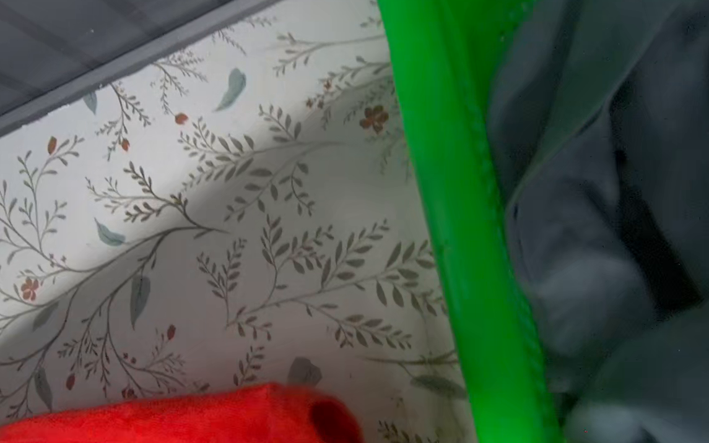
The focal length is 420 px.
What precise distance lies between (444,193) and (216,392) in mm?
191

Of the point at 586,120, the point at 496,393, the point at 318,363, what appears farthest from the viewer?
the point at 318,363

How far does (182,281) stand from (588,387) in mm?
223

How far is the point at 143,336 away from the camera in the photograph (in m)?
0.261

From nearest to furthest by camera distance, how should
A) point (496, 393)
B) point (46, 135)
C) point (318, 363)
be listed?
point (496, 393)
point (318, 363)
point (46, 135)

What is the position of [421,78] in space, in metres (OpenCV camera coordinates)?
(0.020, -0.039, 0.128)

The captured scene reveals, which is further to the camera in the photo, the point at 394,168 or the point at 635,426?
the point at 394,168

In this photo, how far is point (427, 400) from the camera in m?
0.208

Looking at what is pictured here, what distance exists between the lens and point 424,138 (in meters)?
0.125

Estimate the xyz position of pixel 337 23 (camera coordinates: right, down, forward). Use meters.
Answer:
(-0.010, -0.103, 0.248)

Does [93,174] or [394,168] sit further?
[93,174]

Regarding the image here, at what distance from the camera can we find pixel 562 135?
5.44 inches

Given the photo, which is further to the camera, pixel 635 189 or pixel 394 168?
pixel 394 168

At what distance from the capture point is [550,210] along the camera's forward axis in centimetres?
15.6

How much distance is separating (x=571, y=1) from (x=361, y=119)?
11.4 centimetres

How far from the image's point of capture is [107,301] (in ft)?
0.889

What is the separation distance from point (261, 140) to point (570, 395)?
7.89 inches

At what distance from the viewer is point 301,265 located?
0.237 meters

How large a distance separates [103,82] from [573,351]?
1.076 ft

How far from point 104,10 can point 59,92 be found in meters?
0.084

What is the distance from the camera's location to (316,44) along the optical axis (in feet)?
0.820

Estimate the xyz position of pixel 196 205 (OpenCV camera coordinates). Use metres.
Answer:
(-0.096, -0.008, 0.260)

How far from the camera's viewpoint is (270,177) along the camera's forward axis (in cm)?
24.8
